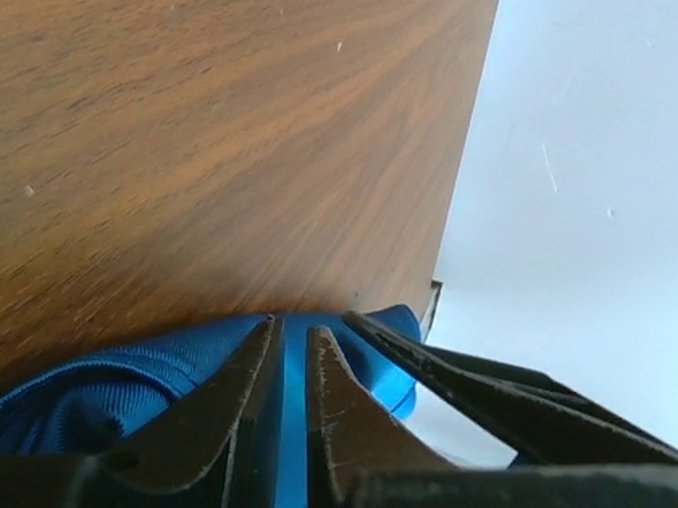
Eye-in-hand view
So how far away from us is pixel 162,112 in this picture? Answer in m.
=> 0.109 m
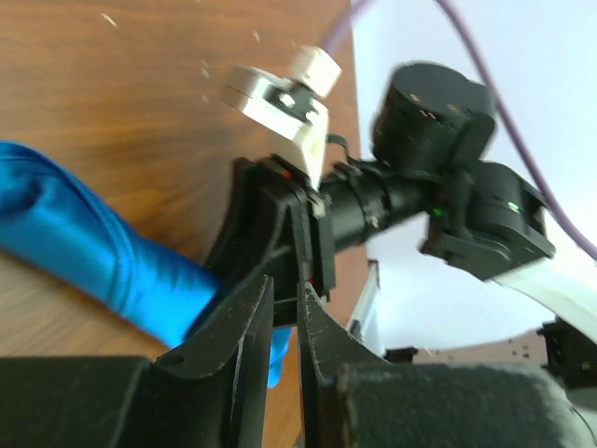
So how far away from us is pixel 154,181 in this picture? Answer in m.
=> 0.237 m
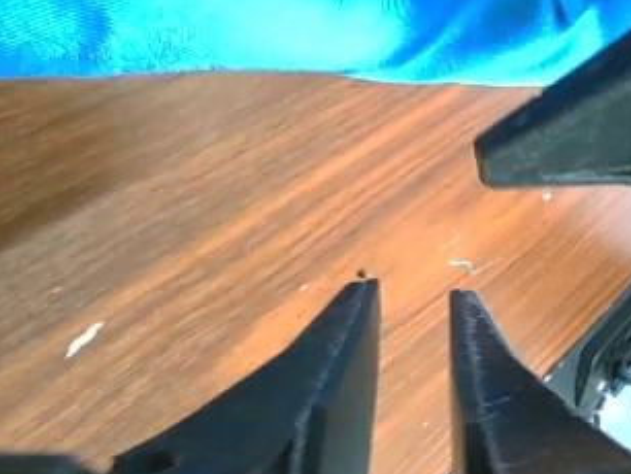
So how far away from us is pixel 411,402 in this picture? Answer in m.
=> 0.329 m
